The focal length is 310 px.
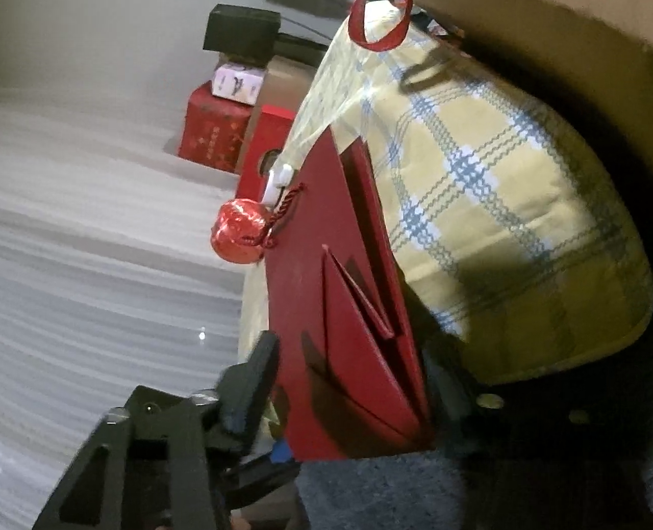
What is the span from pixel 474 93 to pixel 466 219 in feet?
0.196

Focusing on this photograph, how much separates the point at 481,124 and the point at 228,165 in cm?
100.8

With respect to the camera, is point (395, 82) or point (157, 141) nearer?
point (395, 82)

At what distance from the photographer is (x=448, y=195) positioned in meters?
0.106

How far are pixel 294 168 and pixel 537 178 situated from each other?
313 millimetres

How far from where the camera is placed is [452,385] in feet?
0.256

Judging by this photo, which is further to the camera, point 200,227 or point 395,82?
point 200,227

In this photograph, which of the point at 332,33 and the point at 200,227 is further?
the point at 332,33

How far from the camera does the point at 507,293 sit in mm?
101

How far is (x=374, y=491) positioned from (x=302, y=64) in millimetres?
1128

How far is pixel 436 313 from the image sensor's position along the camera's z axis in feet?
0.411

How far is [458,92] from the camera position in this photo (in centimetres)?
11.6

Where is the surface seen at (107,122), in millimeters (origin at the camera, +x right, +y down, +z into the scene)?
(-917, -575, 964)

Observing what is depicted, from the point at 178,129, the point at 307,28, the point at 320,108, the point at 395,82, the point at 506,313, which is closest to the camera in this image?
the point at 506,313

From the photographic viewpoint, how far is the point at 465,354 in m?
0.121

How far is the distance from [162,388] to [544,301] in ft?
2.784

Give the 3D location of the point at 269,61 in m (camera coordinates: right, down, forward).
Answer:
(-0.193, -0.651, 0.845)

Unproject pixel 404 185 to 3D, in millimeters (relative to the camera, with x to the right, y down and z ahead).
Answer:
(33, -34, 128)

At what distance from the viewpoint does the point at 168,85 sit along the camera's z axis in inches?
42.89

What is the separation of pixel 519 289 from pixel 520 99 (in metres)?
0.072

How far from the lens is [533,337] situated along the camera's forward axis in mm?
93

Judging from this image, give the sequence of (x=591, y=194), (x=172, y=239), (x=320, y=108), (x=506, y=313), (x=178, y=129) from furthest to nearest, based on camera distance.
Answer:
(x=178, y=129) → (x=172, y=239) → (x=320, y=108) → (x=506, y=313) → (x=591, y=194)

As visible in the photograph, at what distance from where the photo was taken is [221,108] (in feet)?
2.793
